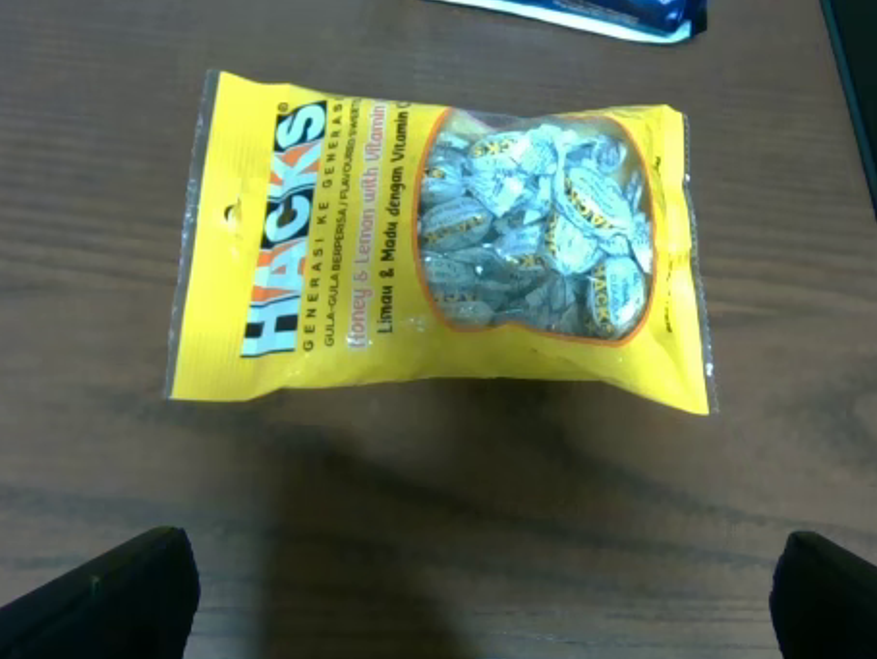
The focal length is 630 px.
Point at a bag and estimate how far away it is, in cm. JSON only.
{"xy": [425, 242], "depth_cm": 18.6}
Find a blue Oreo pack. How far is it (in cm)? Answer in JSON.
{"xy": [657, 24], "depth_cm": 26.1}
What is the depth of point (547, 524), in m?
0.195
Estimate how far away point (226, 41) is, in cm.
24.8
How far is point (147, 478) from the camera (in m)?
0.189
